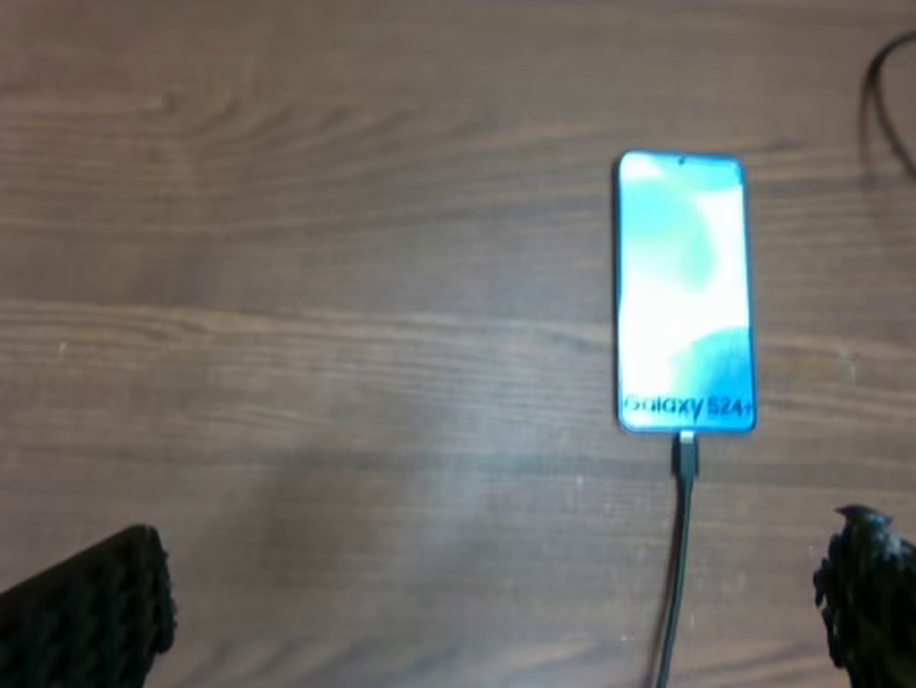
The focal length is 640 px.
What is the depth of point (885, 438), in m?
0.353
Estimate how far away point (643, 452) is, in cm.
33.9
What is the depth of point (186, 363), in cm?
32.8
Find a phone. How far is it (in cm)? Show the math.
Pixel: (684, 276)
Edge pixels: (682, 153), (687, 429)
Size in the image = sqrt((687 - 682)**2 + (429 - 153)**2) = 276 px
True size ~ 15.6 cm
Distance from the camera = focal length * true size / size in the image = 640 * 15.6 / 276 = 36.2 cm
